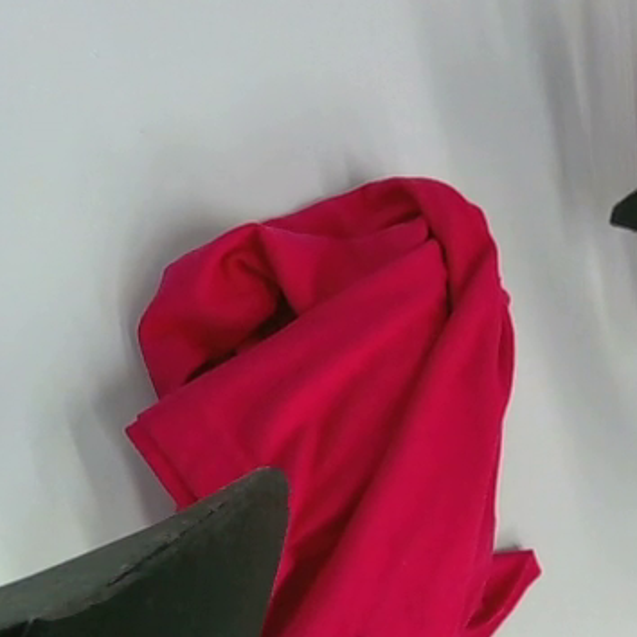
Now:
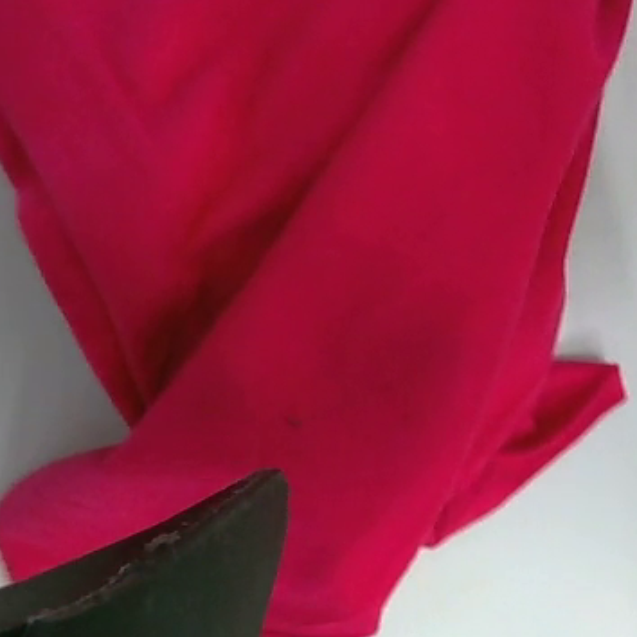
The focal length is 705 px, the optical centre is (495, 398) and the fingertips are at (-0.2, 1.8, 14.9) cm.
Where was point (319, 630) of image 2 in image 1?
out of view
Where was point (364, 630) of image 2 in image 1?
out of view
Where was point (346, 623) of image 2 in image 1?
out of view
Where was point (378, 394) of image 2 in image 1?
[407, 610]
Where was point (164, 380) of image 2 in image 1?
[279, 625]
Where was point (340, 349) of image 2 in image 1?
[384, 587]
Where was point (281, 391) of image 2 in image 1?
[353, 619]
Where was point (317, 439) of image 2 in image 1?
out of view
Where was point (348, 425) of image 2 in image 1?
[391, 632]
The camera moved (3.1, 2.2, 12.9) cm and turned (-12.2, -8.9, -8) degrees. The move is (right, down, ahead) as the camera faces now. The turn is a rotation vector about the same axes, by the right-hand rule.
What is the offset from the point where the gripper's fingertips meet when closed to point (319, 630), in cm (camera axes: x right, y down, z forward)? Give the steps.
Same point in image 1: out of view, so can't triangulate
Estimated depth ~ 20.4 cm
Right of the camera = (x - centre x) * depth / focal length = (319 - 495) * 20.4 / 705 = -5.1 cm
Down from the camera = (y - centre y) * depth / focal length = (630 - 398) * 20.4 / 705 = 6.7 cm
From the fingertips = (right, down, depth) - fingertips = (-5.1, 6.7, 20.4) - (-0.2, 1.8, 14.9) = (-4.9, 4.9, 5.5) cm
Between the fingers? no
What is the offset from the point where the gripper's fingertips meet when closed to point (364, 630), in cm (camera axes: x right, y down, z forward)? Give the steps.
Same point in image 1: out of view, so can't triangulate
Estimated depth ~ 20.8 cm
Right of the camera = (x - centre x) * depth / focal length = (364 - 495) * 20.8 / 705 = -3.9 cm
Down from the camera = (y - centre y) * depth / focal length = (630 - 398) * 20.8 / 705 = 6.8 cm
From the fingertips = (right, down, depth) - fingertips = (-3.9, 6.8, 20.8) - (-0.2, 1.8, 14.9) = (-3.7, 5.0, 5.9) cm
Between the fingers? no
